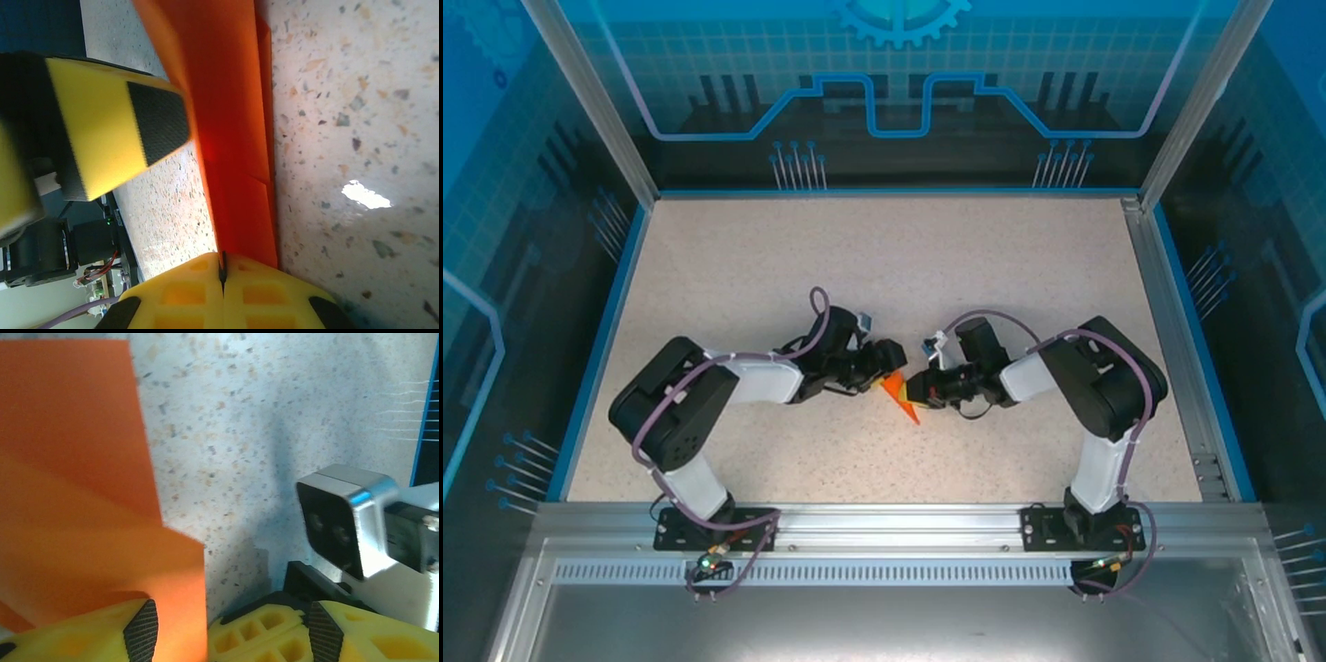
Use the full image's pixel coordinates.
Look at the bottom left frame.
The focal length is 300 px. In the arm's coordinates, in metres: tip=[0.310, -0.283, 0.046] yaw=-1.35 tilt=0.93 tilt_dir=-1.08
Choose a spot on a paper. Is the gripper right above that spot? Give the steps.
Paper: at (69, 498)
Where the gripper would land: (195, 595)
Error right in the picture ≈ -0.031 m
Error up in the picture ≈ 0.038 m
Picture right, in the arm's axes = (cos(yaw), sin(yaw)) = (cos(-1.35), sin(-1.35)) = (0.219, -0.976)
Picture up, in the arm's axes = (-sin(yaw), cos(yaw)) = (0.976, 0.219)
Move = error right × picture right + error up × picture up = -0.031 × (0.219, -0.976) + 0.038 × (0.976, 0.219) = (0.030, 0.039) m
New position = tip + move = (0.310, -0.283) + (0.030, 0.039) = (0.340, -0.244) m
Distance to move = √(0.030² + 0.039²) = 0.049 m
Lined up (within 0.02 m)? 0.049 ≥ 0.02, so no
